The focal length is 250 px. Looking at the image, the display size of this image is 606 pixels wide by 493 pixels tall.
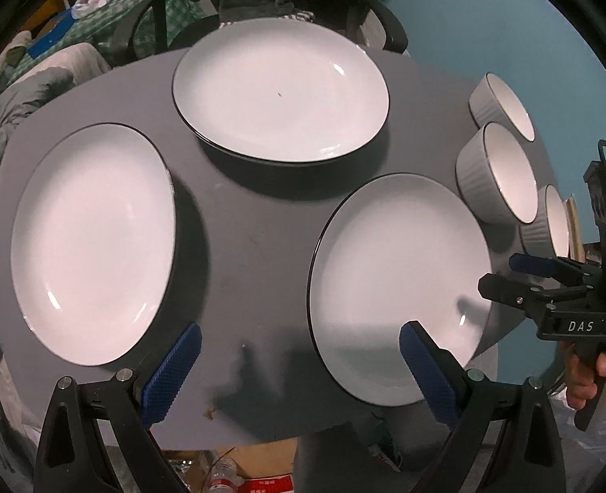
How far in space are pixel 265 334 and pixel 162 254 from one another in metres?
0.086

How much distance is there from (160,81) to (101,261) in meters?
0.163

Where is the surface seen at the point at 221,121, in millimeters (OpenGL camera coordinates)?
(-58, 90, -154)

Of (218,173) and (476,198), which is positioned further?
(476,198)

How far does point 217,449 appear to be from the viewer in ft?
0.454

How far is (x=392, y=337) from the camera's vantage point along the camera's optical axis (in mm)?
176

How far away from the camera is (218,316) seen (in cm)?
15.5

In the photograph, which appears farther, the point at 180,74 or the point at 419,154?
the point at 419,154

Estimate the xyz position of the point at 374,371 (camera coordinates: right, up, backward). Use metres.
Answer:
(0.056, -0.097, -0.169)

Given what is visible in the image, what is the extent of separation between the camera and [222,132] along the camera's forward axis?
0.502ft

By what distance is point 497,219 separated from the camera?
182mm

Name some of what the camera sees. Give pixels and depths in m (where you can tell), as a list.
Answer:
- grey table (235, 229): 0.164 m
- blue wall (501, 28)
- office chair (260, 4)

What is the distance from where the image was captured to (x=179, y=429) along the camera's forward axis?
13.5 centimetres

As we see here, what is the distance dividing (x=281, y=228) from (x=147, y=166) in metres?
0.102

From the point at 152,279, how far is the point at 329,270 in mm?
117

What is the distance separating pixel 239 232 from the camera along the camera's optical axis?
164 millimetres

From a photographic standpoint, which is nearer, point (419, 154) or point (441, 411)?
point (441, 411)

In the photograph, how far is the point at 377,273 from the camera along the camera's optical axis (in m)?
0.177
